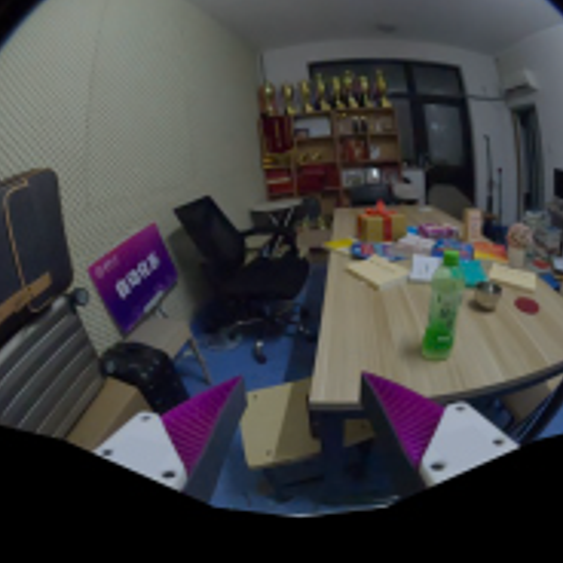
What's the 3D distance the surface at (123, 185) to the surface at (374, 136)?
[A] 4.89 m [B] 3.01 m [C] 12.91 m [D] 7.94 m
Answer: [B]
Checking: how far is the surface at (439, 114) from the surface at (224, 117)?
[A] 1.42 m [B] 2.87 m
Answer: [B]
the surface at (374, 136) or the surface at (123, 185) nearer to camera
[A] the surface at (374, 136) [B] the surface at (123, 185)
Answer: [B]
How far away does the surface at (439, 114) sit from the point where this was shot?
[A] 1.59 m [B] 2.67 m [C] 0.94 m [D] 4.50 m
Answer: [B]
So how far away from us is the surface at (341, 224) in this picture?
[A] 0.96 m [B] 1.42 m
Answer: [B]
